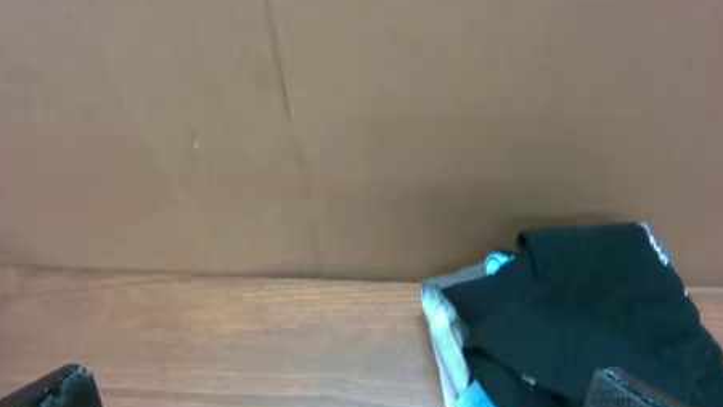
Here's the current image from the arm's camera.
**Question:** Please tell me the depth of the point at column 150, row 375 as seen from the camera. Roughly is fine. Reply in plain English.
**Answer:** It's 0.62m away.

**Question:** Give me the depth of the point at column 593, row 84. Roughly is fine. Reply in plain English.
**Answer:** Roughly 0.45m.

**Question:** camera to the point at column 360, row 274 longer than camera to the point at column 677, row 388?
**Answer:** Yep

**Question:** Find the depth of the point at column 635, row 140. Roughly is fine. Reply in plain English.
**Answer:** Somewhere near 0.50m.

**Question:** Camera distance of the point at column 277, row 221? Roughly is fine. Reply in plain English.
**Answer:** It's roughly 0.62m from the lens.

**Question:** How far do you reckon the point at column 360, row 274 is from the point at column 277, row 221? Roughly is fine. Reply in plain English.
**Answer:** Just about 0.15m.

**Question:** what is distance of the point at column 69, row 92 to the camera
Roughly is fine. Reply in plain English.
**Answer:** About 0.48m.

